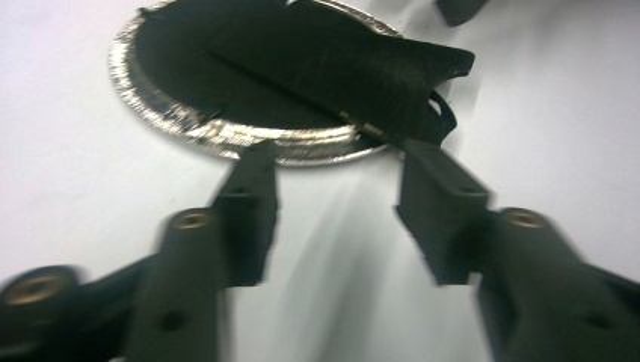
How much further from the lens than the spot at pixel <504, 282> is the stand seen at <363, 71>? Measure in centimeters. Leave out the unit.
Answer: 9.7
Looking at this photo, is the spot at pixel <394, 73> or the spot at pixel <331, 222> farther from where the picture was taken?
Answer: spot at pixel <394, 73>
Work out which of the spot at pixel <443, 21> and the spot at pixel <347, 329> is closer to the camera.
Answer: spot at pixel <347, 329>
